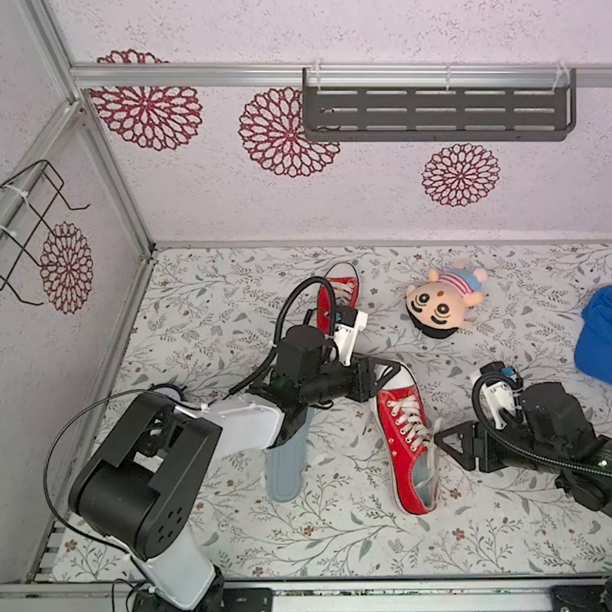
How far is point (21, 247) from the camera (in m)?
0.78
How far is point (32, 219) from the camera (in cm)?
82.0
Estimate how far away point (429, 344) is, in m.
1.06
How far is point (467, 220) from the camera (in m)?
1.25
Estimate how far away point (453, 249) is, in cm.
123.6
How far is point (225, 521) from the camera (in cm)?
84.5
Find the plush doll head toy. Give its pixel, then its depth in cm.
(437, 307), 101.6 cm
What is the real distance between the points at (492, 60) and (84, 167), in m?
0.81
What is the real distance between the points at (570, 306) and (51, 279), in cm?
101.4
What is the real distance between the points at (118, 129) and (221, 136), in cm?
20.2
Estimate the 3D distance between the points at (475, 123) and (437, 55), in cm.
13.8
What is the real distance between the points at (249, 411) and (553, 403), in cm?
36.3
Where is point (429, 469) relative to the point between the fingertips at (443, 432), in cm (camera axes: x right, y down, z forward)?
-1.9, 5.9, 1.0
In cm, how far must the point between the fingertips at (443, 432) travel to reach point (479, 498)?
16.0
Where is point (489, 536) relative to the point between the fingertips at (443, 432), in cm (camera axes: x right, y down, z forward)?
7.8, 17.2, 3.0
